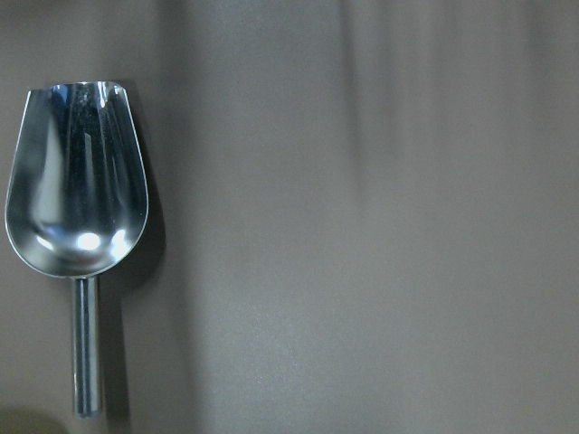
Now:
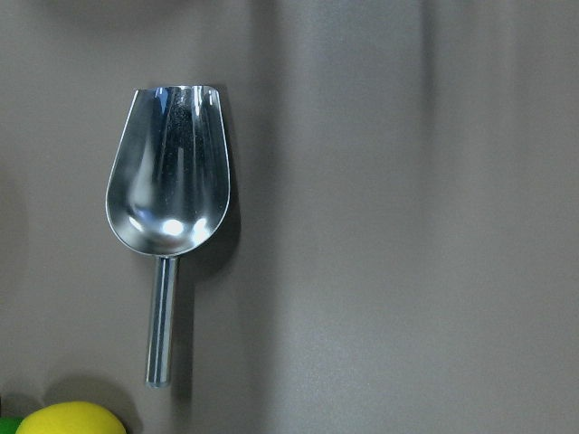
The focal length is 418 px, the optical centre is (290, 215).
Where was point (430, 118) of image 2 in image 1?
[352, 108]
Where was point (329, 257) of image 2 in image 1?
[262, 255]
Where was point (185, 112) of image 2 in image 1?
[91, 112]
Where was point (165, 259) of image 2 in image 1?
[82, 281]
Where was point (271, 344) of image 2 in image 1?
[209, 350]
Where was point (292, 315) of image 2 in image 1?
[228, 318]
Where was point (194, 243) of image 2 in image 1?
[114, 258]
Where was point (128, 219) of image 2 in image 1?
[35, 238]
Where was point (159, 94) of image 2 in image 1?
[57, 92]
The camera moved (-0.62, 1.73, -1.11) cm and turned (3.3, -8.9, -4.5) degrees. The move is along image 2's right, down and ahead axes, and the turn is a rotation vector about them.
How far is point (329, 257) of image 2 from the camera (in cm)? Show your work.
Match in image 1: (262, 255)
Lens distortion: small
With the camera's turn undone = (262, 255) rotated by (-3.3, 8.9, 4.5) degrees = (323, 280)
Shift in y = 280 − 257 = 23 px
Pixels from centre = 280 − 215 = 65 px
Depth = (focal length × move down − pixels from centre × move ahead) / shift = (418 × 1.73 − 65 × (-1.11)) / 23 = (723.14 − (-72.15)) / 23 = 795.29 / 23 = 34.6 cm
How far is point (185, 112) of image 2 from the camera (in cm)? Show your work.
Match in image 1: (91, 112)
Lens distortion: small
With the camera's turn undone = (91, 112) rotated by (-3.3, 8.9, 4.5) degrees = (175, 131)
Shift in y = 131 − 112 = 19 px
Pixels from centre = 131 − 215 = -84 px
Depth = (focal length × move down − pixels from centre × move ahead) / shift = (418 × 1.73 − (-84) × (-1.11)) / 19 = (723.14 − 93.24) / 19 = 629.9 / 19 = 33.2 cm
